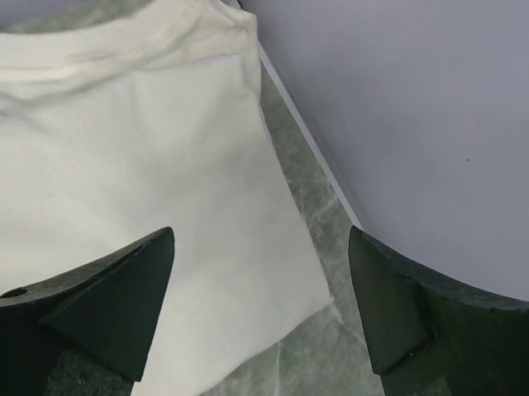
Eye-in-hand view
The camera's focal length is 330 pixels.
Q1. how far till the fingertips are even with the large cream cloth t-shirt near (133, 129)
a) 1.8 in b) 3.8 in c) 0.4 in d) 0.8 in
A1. b

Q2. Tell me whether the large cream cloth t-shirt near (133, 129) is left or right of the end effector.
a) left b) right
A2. a

